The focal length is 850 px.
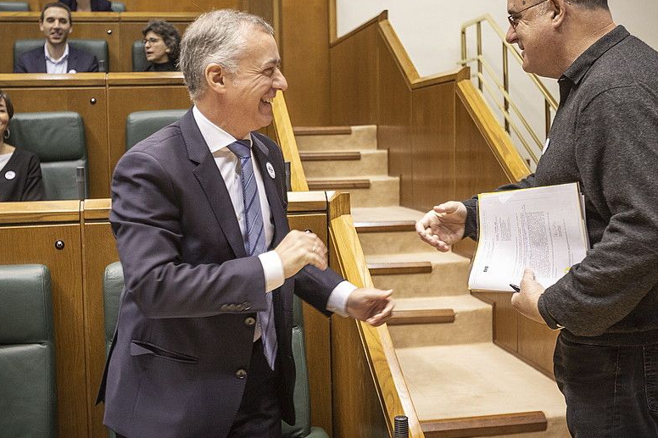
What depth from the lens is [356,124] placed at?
5890mm

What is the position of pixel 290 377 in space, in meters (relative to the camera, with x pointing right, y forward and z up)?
(-0.07, 1.48, -0.27)

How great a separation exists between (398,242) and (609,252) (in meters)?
2.64

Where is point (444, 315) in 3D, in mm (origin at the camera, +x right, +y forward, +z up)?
(456, 3363, -380)

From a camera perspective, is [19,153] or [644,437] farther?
[19,153]

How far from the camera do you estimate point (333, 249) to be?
194cm

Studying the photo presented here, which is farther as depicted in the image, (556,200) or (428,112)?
(428,112)

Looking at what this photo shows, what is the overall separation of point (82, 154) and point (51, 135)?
0.50 feet

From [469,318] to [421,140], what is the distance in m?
1.14

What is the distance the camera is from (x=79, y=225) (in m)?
1.89

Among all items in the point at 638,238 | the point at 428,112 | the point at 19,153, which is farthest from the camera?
the point at 428,112

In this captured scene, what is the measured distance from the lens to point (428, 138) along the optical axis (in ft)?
13.5

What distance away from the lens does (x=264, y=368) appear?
1.46m

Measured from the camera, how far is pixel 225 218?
135 cm

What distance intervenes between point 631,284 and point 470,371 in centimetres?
194

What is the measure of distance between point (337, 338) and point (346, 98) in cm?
434

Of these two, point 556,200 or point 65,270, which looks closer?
point 556,200

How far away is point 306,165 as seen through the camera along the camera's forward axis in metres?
4.66

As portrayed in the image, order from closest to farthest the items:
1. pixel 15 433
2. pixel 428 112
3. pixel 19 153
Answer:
pixel 15 433 → pixel 19 153 → pixel 428 112

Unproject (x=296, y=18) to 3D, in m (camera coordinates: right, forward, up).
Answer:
(-0.26, 6.79, 1.63)

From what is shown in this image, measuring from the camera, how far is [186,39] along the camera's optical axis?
1411 millimetres

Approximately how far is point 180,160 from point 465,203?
610mm

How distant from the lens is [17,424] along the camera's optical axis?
5.62 feet
